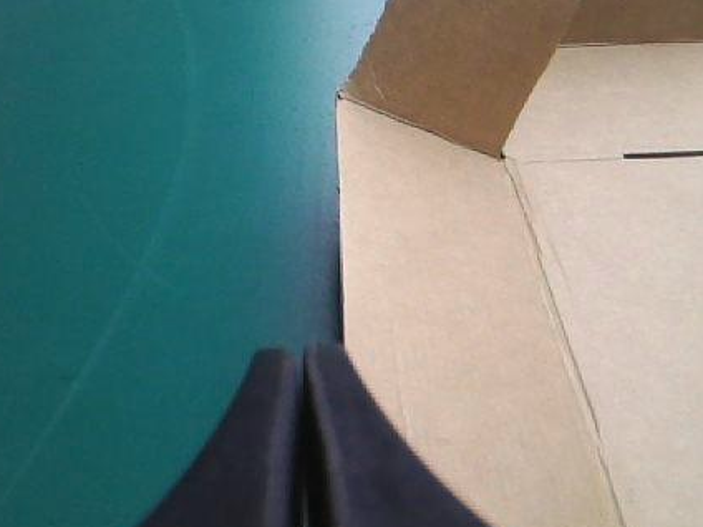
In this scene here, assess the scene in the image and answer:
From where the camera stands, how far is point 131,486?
30.3cm

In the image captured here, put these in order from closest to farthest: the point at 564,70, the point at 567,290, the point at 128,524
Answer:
1. the point at 128,524
2. the point at 567,290
3. the point at 564,70

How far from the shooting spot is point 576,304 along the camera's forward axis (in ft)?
1.198

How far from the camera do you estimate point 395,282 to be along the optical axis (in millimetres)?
360

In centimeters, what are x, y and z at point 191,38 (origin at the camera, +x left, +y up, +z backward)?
(10.8, 15.2, -53.7)

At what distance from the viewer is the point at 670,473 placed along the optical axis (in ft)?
1.011

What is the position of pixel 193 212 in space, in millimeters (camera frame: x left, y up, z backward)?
(80, 25, -410)

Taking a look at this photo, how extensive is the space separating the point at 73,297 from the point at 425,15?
0.211 meters

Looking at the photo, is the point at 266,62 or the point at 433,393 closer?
the point at 433,393

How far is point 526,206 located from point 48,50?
13.07 inches

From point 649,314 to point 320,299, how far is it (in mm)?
138

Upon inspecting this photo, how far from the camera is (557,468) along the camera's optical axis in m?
0.310

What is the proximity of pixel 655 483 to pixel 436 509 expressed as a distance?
0.829ft

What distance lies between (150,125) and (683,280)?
29.0 centimetres

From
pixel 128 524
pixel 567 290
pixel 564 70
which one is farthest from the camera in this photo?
pixel 564 70

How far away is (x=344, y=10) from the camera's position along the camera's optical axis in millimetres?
562

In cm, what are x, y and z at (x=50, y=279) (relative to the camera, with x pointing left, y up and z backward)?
(14.1, -0.8, -37.7)

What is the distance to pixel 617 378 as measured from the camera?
0.337m

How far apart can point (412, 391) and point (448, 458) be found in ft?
0.096

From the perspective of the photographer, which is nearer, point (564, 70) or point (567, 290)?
point (567, 290)

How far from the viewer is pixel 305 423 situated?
0.100 metres

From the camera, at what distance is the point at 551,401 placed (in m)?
0.330

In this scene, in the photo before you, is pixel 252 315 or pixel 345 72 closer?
pixel 252 315
